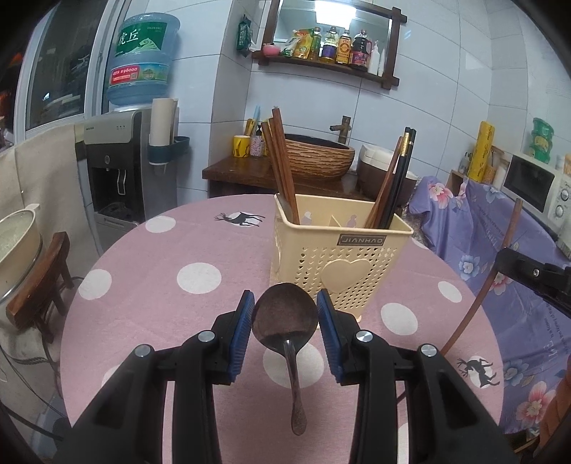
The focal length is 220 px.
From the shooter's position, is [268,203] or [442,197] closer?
[268,203]

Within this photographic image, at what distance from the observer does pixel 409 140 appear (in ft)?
0.70

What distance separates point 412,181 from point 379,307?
0.57m

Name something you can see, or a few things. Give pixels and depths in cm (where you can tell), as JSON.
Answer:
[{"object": "pink dotted round table", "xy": [171, 271], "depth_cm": 31.3}, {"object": "purple floral cloth", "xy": [500, 232]}, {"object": "metal spoon", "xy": [286, 318], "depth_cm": 11.2}, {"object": "woven basin", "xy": [318, 157], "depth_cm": 74.5}, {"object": "water dispenser", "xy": [121, 168]}, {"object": "cream plastic utensil holder", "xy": [339, 261], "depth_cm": 20.4}]

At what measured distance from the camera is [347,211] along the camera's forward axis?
254 millimetres

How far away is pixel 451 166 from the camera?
1.02 meters

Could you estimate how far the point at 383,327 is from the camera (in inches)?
11.08

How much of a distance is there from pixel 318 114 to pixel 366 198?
1.918 feet

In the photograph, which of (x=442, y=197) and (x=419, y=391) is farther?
(x=442, y=197)

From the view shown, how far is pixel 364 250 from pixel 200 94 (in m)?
0.86

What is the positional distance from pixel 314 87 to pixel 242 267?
41.48 inches

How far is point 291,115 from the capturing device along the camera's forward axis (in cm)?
104.0

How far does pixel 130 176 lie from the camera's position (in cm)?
61.0

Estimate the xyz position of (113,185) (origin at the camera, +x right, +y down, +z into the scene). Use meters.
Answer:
(-0.689, -0.216, 0.653)

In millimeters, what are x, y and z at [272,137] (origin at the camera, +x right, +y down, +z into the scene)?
(-13, -99, 196)

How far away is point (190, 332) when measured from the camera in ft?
0.77

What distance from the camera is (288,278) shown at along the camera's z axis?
0.21 metres

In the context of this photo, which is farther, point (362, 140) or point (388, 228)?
point (362, 140)
